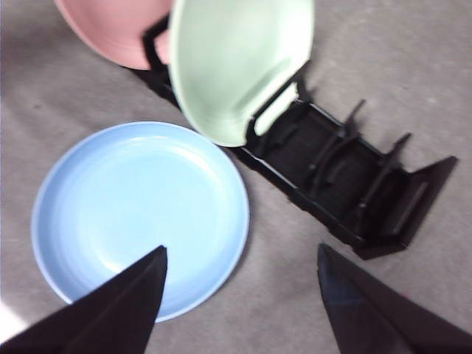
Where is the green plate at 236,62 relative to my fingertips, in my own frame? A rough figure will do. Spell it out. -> Left by one centimetre, up by six centimetres, forward by twenty-seven centimetres
